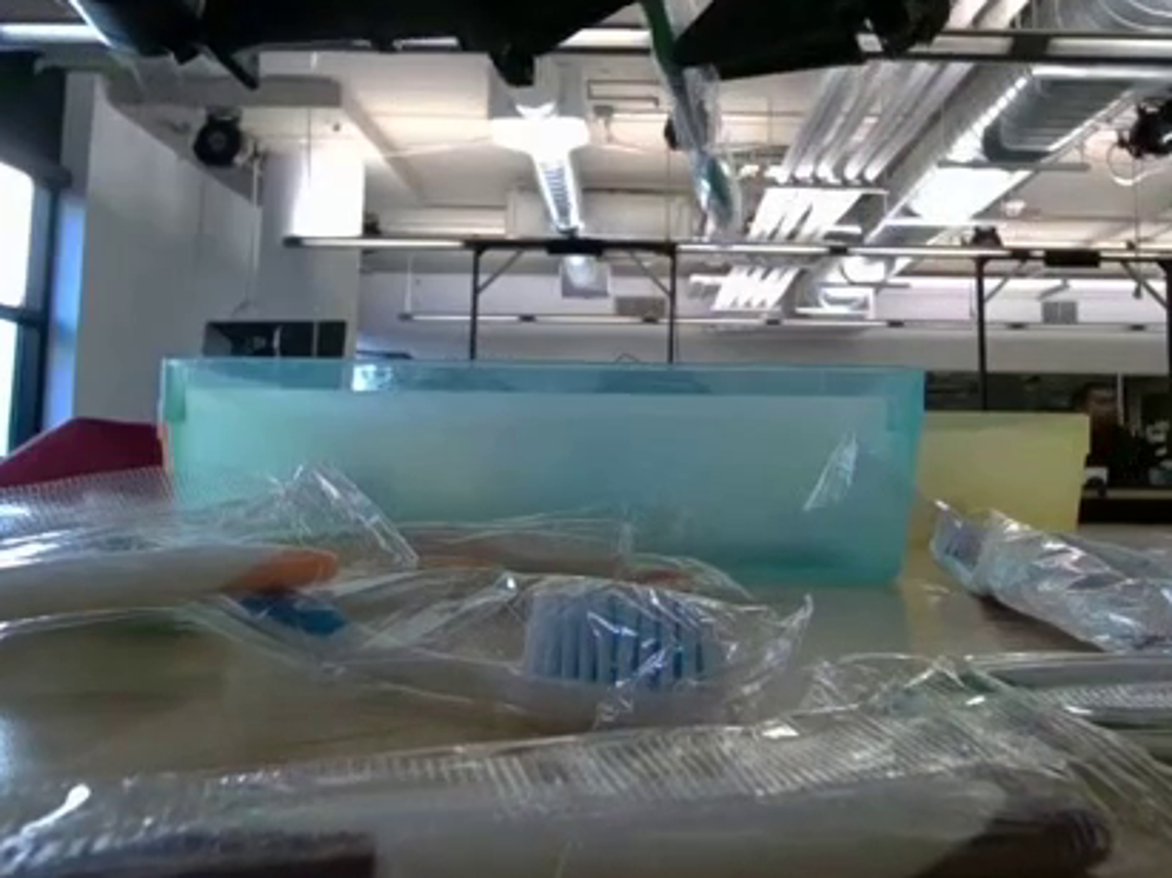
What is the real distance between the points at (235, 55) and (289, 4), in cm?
3.5
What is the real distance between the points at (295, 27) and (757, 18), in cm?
21.3
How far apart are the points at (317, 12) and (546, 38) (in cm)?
10.6
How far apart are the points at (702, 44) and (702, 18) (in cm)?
1.0
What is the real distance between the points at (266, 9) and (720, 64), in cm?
21.2
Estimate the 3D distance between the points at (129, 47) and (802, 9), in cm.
31.7
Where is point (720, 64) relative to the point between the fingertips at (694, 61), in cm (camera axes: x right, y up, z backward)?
1.4, 0.4, -1.6
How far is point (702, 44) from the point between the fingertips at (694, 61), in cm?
3.1
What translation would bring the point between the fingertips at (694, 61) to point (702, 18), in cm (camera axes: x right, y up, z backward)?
0.1, 0.7, 3.4
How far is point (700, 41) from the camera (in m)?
0.408
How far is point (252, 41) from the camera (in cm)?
44.2
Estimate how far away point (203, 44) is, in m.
0.424
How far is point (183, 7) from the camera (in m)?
0.433
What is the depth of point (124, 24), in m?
0.423
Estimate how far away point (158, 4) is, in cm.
41.7
